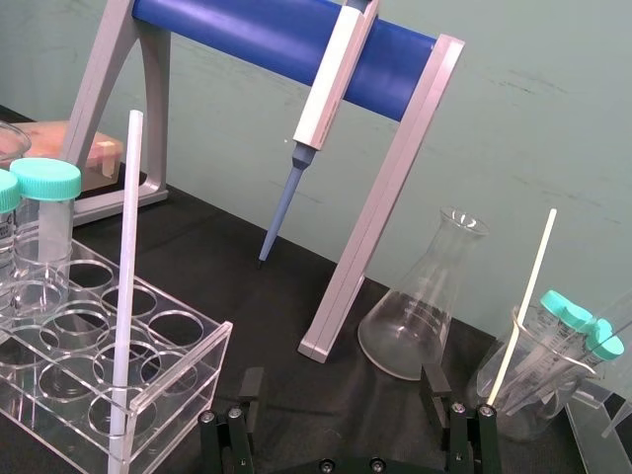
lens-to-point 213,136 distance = 80 centimeters
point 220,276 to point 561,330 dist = 31 centimeters
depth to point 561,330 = 30 centimeters
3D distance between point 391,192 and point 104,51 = 28 centimeters
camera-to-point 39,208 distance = 22 centimeters
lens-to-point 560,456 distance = 33 centimeters
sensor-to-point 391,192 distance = 31 centimeters
